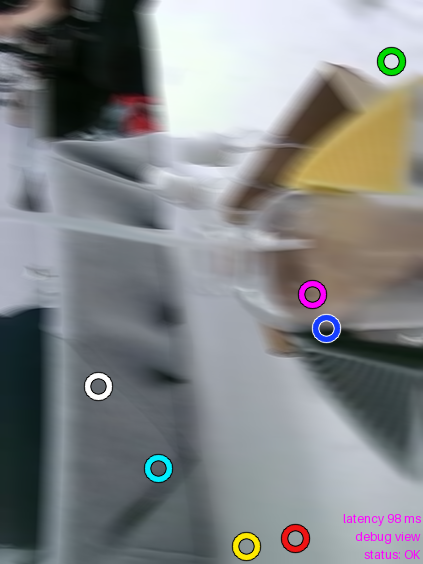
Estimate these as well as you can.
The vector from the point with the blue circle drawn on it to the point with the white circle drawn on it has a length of 0.283 metres.
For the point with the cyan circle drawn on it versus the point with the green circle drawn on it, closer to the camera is the point with the green circle drawn on it.
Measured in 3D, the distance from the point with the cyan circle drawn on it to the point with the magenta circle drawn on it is 0.353 metres.
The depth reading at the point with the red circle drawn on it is 0.360 metres.
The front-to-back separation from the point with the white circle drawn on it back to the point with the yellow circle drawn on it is 0.059 metres.
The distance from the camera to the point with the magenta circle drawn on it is 0.113 metres.
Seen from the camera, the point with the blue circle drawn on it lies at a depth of 0.122 metres.
